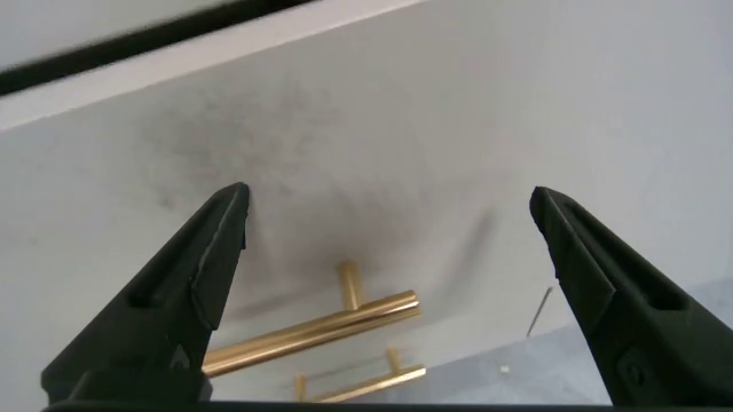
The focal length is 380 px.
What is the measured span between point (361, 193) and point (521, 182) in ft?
0.394

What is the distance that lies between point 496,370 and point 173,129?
56.1 cm

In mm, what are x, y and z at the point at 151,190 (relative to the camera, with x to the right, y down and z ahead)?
(-111, -7, 194)

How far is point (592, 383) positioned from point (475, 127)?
0.508 metres

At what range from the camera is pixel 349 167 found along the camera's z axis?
0.219 metres

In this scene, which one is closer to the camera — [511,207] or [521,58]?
[521,58]

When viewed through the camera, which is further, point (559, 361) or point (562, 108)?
point (559, 361)

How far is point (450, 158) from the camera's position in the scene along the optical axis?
0.236 m

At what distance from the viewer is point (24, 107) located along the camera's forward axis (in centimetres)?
15.3

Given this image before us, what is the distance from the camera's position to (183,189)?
0.652ft

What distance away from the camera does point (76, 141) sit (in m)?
0.166

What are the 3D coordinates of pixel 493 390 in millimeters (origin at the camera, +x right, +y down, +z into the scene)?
(188, 275, 547)

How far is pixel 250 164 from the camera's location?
19.6 centimetres

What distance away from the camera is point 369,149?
8.38 inches

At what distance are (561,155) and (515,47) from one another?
0.100 metres

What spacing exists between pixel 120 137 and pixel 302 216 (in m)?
0.106

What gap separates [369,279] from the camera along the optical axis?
30.7cm

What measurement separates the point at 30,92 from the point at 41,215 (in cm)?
6.9

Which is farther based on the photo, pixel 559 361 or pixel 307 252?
pixel 559 361

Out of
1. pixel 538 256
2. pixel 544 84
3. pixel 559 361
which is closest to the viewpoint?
pixel 544 84

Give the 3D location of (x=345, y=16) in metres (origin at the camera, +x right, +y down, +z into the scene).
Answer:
(-0.008, -0.079, 0.157)

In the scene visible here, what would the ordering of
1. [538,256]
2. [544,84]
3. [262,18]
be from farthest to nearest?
[538,256], [544,84], [262,18]

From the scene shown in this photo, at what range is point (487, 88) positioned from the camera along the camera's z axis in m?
0.206
